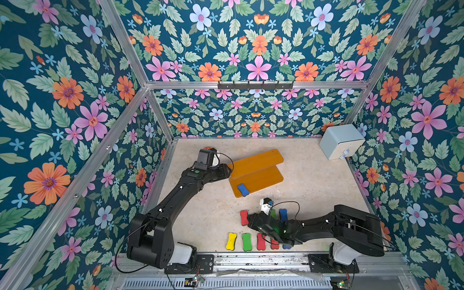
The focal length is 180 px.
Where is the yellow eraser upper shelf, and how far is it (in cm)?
(232, 237), 81.2 cm
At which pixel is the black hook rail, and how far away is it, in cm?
(234, 86), 93.6 cm
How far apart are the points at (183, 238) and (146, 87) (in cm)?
79.2
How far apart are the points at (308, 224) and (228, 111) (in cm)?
79.4
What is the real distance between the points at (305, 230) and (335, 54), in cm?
81.1
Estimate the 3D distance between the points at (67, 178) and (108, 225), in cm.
27.0
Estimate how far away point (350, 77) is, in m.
0.939
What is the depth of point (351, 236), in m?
0.441
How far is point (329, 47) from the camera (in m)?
0.823
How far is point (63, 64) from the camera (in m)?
0.555
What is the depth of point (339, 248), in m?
0.592
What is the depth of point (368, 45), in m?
0.821
